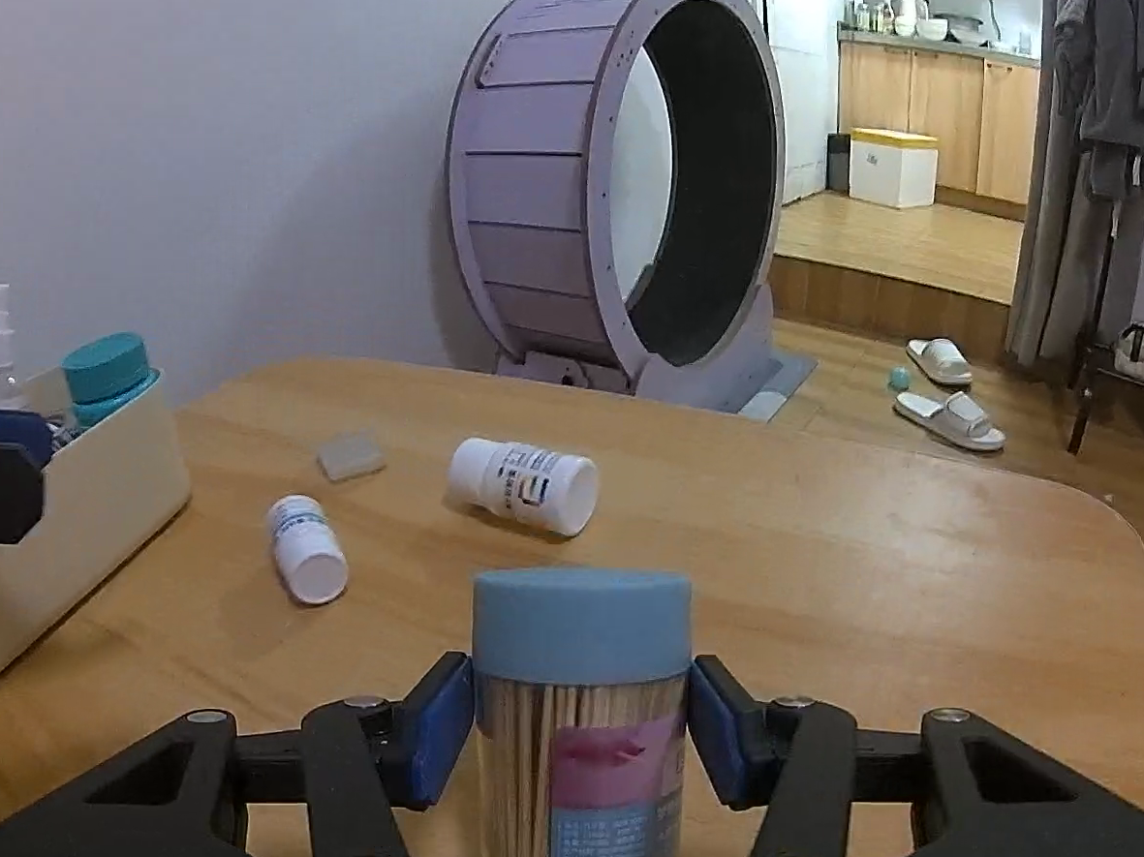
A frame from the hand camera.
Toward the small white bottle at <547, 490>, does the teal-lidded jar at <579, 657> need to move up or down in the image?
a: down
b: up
b
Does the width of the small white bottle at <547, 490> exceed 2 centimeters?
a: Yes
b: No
a
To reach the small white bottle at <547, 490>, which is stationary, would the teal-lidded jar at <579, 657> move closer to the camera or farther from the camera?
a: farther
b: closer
a
